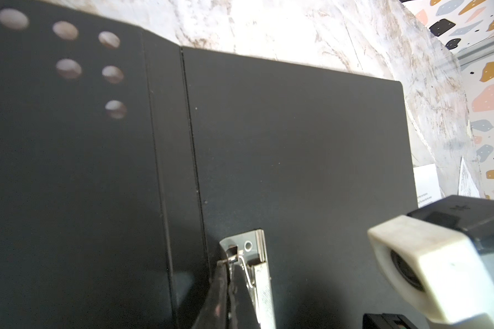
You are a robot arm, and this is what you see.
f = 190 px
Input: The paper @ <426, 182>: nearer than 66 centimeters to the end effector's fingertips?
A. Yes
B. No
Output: A.
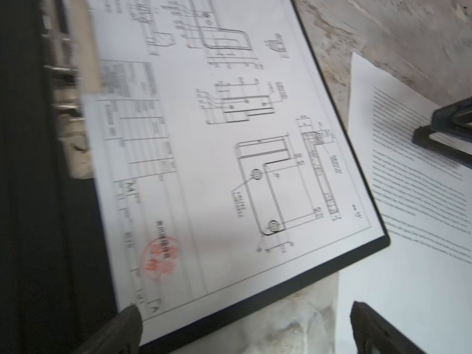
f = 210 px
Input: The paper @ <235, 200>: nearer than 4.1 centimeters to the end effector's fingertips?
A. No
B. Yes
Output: A.
